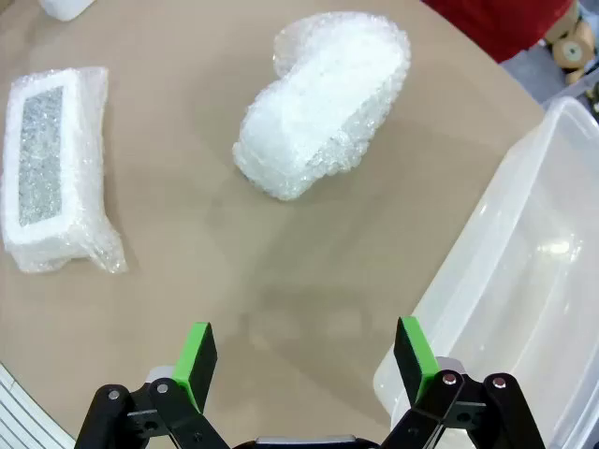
So how far away from us is the flat wrapped clock at (51, 172) in this picture?
[A] 31.1 cm
[B] 19.3 cm
B
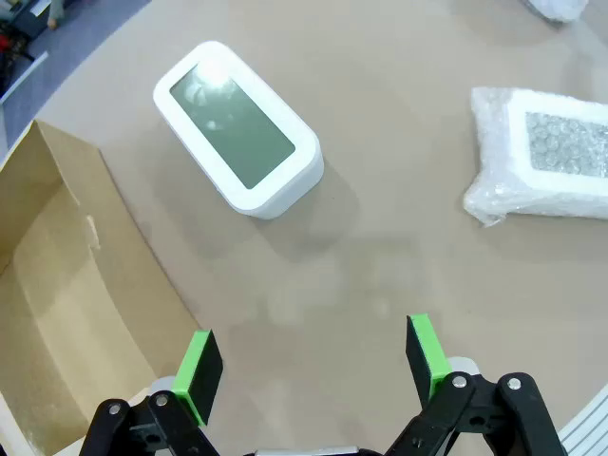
So how far away from us is the cardboard box at (66, 285) in this picture?
[A] 59.8 cm
[B] 28.1 cm
B
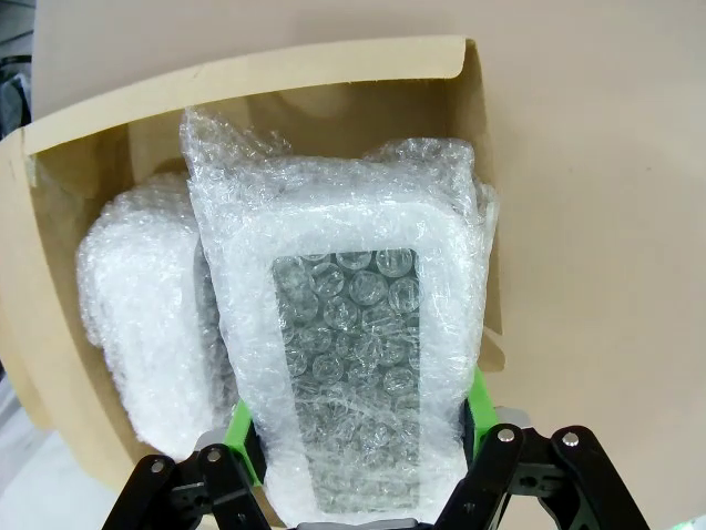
So how far away from us is the wrapped clock at (348, 366) in this picture?
[A] 11.2 cm
[B] 23.0 cm
[C] 5.5 cm
A
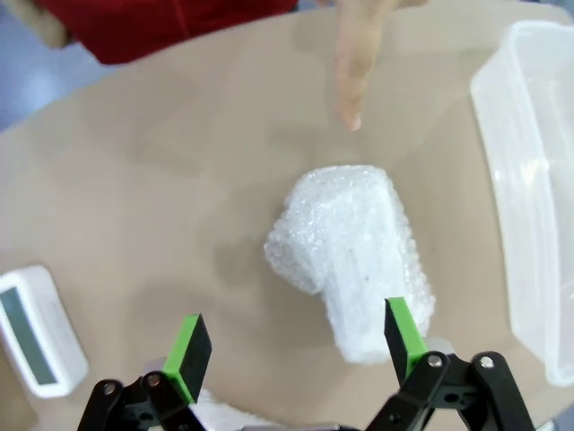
So how far away from us is the bare white clock at (31, 332) in this picture?
[A] 12.8 cm
[B] 23.7 cm
[C] 43.9 cm
B
